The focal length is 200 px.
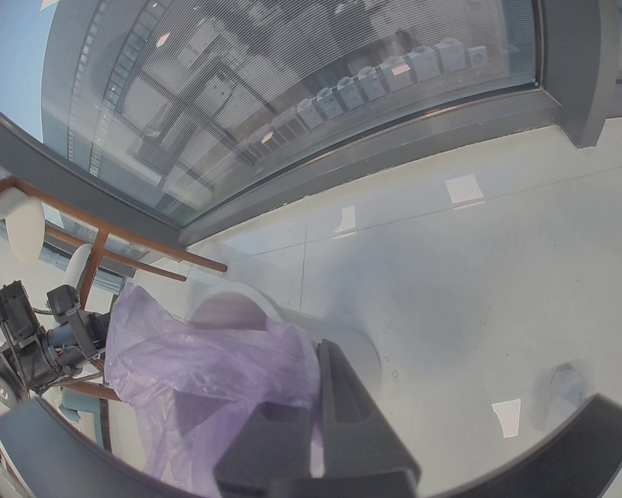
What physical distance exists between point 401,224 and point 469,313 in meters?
0.192

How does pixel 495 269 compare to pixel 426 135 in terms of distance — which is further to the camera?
pixel 426 135

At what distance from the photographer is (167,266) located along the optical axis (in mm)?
1044

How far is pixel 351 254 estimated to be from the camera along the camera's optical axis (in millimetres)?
394

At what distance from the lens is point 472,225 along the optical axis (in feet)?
0.916

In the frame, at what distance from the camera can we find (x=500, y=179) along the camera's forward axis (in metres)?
0.265

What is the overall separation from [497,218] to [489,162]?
0.122 metres

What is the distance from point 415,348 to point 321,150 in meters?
0.476

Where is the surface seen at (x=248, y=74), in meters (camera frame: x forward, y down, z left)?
(0.327, -0.360, 0.133)

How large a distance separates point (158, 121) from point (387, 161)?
0.607m

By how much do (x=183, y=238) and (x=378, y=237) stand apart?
0.887 m

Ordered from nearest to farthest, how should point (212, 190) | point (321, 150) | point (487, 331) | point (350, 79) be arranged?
point (487, 331), point (350, 79), point (321, 150), point (212, 190)

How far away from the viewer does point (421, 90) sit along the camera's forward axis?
1.017 ft

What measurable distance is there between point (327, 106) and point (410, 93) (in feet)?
0.595

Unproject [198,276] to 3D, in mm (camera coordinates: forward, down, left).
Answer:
(752, 115, 450)

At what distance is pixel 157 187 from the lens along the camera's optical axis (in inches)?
26.32

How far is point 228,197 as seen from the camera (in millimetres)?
705

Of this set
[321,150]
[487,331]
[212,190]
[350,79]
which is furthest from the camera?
[212,190]

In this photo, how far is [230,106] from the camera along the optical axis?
39.9cm

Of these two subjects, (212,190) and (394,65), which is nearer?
(394,65)

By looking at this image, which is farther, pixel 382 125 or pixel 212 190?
pixel 212 190

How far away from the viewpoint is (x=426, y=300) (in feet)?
0.948

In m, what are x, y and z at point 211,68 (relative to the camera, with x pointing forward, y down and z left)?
(0.307, -0.377, 0.215)
